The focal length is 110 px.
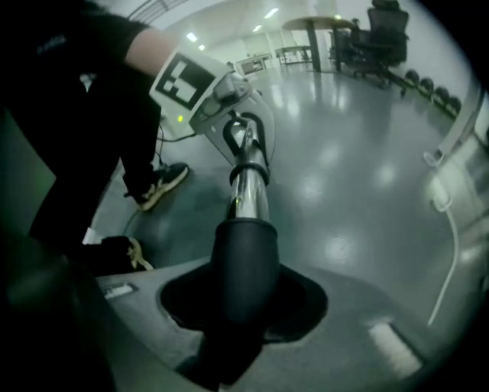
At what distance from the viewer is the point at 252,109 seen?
0.487 ft

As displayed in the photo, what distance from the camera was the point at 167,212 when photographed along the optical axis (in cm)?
43.0

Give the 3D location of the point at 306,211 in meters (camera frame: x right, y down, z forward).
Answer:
(0.152, 0.038, 0.267)

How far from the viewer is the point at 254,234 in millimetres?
89

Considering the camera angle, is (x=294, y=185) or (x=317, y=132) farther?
(x=317, y=132)

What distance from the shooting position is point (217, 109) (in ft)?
0.463

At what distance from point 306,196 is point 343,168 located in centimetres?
15.6

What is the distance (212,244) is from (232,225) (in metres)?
0.245

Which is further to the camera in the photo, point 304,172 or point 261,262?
point 304,172

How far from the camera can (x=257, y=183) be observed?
4.91 inches

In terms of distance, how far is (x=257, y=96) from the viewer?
140 mm

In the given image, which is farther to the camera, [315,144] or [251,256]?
[315,144]

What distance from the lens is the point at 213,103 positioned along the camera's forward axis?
13.0 cm

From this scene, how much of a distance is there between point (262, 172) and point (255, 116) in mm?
94

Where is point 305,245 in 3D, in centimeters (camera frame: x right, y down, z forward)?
(13.4, 11.2, 23.2)

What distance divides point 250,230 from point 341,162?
15.03 inches

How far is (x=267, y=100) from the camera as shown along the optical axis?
69.2cm
